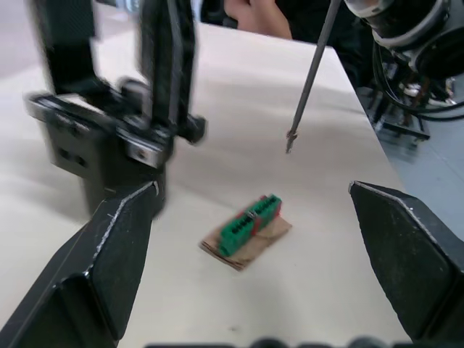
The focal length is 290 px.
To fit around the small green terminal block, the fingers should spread 1.5 centimeters.
